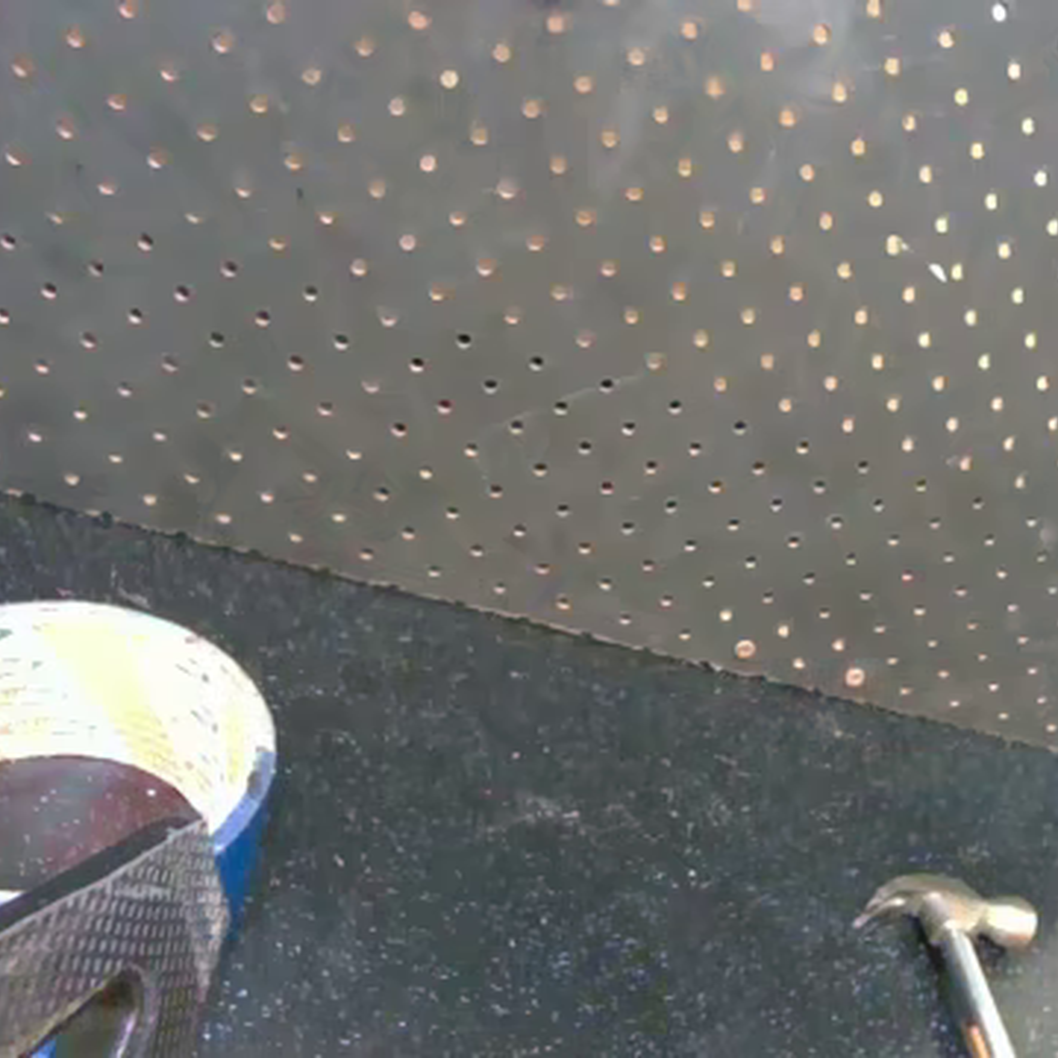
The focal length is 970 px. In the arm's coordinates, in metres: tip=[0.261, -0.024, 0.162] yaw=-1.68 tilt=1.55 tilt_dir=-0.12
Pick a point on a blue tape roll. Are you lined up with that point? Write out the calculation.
Blue tape roll: pixel (22, 771)
Spot straight below the gripper: below the picture
Offset right in the picture: about -0.122 m
Offset up in the picture: about 0.112 m
Picture right, in the arm's axes = (cos(yaw), sin(yaw)) = (cos(-1.68), sin(-1.68)) = (-0.109, -0.994)
Picture up, in the arm's axes = (-sin(yaw), cos(yaw)) = (0.994, -0.109)
Move = offset right * picture right + offset up * picture up = -0.122 * (-0.109, -0.994) + 0.112 * (0.994, -0.109) = (0.125, 0.109) m
New position = tip + move = (0.261, -0.024) + (0.125, 0.109) = (0.386, 0.085) m
Length of the move = sqrt(0.125^2 + 0.109^2) = 0.166 m
Lined up (within 0.02 m)? 0.166 >= 0.02, so no
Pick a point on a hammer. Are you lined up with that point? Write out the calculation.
Hammer: pixel (947, 918)
Spot straight below the gripper: below the picture
Offset right in the picture: about 0.149 m
Offset up in the picture: about 0.138 m
Picture right, in the arm's axes = (cos(yaw), sin(yaw)) = (cos(-1.68), sin(-1.68)) = (-0.109, -0.994)
Picture up, in the arm's axes = (-sin(yaw), cos(yaw)) = (0.994, -0.109)
Move = offset right * picture right + offset up * picture up = 0.149 * (-0.109, -0.994) + 0.138 * (0.994, -0.109) = (0.121, -0.163) m
New position = tip + move = (0.261, -0.024) + (0.121, -0.163) = (0.382, -0.187) m
Length of the move = sqrt(0.121^2 + (-0.163)^2) = 0.203 m
Lined up (within 0.02 m)? 0.203 >= 0.02, so no
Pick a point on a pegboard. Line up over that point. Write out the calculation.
Pegboard: pixel (606, 351)
Spot straight below the gripper: below the picture
Offset right in the picture: about -0.010 m
Offset up in the picture: about 0.247 m
Picture right, in the arm's axes = (cos(yaw), sin(yaw)) = (cos(-1.68), sin(-1.68)) = (-0.109, -0.994)
Picture up, in the arm's axes = (-sin(yaw), cos(yaw)) = (0.994, -0.109)
Move = offset right * picture right + offset up * picture up = -0.010 * (-0.109, -0.994) + 0.247 * (0.994, -0.109) = (0.247, -0.017) m
New position = tip + move = (0.261, -0.024) + (0.247, -0.017) = (0.508, -0.041) m
Length of the move = sqrt(0.247^2 + (-0.017)^2) = 0.248 m
Lined up to begin with (within 0.02 m)? 0.248 >= 0.02, so no
